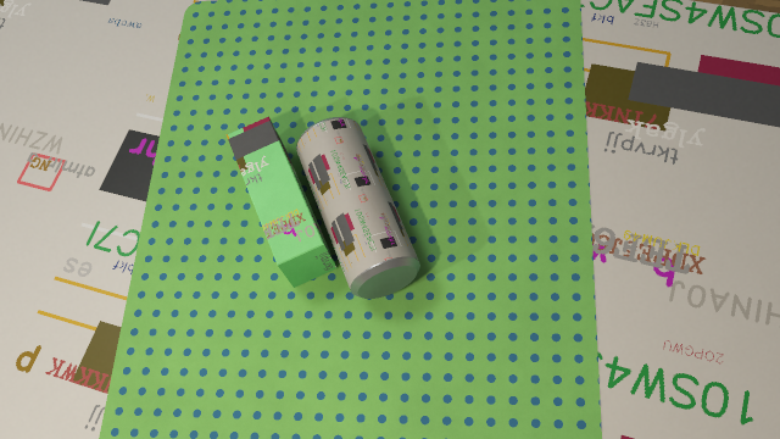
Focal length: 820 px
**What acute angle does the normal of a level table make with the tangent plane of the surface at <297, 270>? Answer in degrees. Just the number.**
0

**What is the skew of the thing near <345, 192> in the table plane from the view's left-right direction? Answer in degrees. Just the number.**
69

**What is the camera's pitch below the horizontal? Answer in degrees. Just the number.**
64

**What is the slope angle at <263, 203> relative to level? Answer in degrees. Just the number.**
0

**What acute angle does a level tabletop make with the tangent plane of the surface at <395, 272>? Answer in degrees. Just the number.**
89

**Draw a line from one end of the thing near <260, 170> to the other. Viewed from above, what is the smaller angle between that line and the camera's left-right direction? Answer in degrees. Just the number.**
67

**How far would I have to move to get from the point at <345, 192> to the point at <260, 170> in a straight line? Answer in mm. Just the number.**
72

